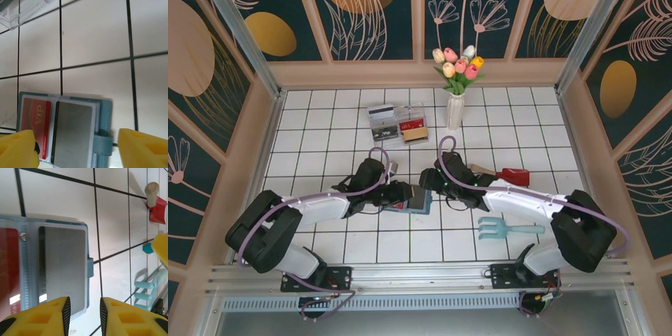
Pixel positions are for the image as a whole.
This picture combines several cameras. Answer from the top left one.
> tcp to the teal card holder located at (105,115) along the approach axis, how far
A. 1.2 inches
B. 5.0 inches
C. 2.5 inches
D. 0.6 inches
C
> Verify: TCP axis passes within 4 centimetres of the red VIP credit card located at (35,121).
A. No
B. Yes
A
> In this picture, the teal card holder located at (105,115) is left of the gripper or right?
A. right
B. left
A
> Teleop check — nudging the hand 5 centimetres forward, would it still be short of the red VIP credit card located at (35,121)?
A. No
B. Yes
B
